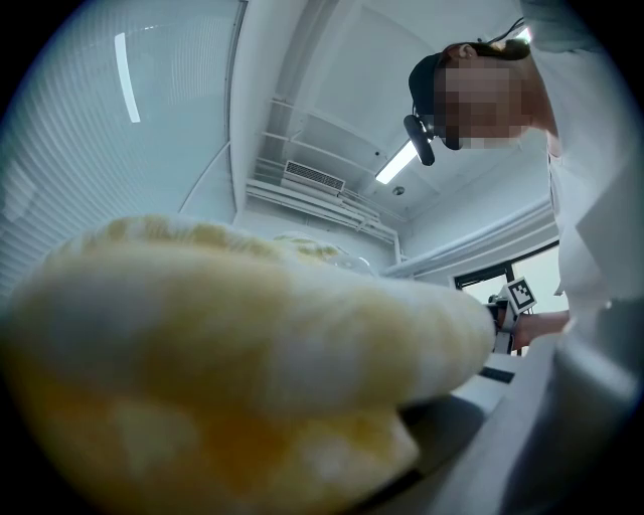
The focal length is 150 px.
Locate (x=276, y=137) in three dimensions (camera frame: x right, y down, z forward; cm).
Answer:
(-58.7, -148.7, 154.3)

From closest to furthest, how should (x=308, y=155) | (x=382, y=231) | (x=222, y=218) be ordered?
(x=222, y=218) → (x=308, y=155) → (x=382, y=231)

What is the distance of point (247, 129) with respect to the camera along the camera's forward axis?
1.216 metres

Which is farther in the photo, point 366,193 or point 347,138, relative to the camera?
point 366,193

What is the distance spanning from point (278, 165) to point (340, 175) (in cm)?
107.8

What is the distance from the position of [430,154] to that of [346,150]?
2.375m

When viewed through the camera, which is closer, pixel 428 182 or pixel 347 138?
pixel 347 138

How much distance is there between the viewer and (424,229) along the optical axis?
2.597 metres

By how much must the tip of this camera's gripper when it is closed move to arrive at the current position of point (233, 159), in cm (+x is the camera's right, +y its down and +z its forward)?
(-89.8, -103.1, 111.7)

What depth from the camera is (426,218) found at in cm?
260.8

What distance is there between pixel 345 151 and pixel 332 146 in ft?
0.717

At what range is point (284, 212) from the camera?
2.567 meters

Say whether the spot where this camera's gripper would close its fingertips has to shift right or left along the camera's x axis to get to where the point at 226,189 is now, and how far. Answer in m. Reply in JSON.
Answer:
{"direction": "left", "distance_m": 1.039}

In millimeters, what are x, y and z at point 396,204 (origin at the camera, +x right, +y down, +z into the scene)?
(1514, -1116, 2912)

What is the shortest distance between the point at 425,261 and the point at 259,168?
9.953 ft

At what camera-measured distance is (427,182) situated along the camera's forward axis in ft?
7.218

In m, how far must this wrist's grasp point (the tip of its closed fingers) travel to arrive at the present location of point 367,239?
3.242

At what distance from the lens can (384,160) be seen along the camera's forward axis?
2.124 m

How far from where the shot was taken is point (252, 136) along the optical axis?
56.05 inches

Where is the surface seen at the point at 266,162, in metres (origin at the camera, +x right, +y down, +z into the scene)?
(-0.912, -1.512, 2.095)

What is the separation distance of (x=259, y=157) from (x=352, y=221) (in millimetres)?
1880

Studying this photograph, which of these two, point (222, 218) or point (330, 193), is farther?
point (330, 193)

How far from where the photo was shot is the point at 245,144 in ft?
4.404

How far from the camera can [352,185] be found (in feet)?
8.804

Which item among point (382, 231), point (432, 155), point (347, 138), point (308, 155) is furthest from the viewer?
point (382, 231)

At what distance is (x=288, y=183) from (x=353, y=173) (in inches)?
46.26
